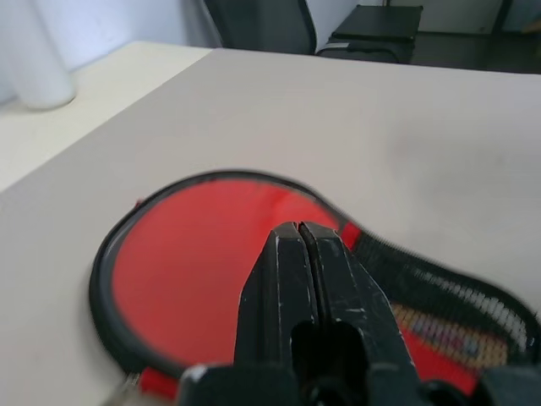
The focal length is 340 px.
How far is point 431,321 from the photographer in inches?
6.99

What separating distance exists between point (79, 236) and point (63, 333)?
8.9cm

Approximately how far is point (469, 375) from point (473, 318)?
45mm

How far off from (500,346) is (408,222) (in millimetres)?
111

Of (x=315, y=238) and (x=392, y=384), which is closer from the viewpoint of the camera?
(x=392, y=384)

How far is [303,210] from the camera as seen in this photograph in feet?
0.81

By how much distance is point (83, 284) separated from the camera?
0.782ft

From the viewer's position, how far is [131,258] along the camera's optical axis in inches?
9.16

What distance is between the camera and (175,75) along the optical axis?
527 millimetres

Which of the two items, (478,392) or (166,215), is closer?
(478,392)

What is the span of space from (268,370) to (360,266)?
0.03 m

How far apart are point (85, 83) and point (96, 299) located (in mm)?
447

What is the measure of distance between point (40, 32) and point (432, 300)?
0.54 metres

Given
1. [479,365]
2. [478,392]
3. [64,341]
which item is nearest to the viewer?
[478,392]

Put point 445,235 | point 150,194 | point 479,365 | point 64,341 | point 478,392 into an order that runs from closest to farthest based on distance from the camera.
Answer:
point 478,392 → point 479,365 → point 64,341 → point 445,235 → point 150,194

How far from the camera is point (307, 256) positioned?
0.07 meters

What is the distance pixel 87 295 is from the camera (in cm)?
23.1

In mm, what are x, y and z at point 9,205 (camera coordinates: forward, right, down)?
(314, -250, 1)

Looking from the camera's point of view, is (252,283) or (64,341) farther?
(64,341)

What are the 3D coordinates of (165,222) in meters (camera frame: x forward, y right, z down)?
(0.249, -0.079, 0.014)

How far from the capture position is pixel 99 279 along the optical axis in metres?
0.23

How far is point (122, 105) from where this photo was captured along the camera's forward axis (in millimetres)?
463

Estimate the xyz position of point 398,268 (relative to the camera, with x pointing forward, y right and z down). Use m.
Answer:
(0.202, 0.078, 0.039)
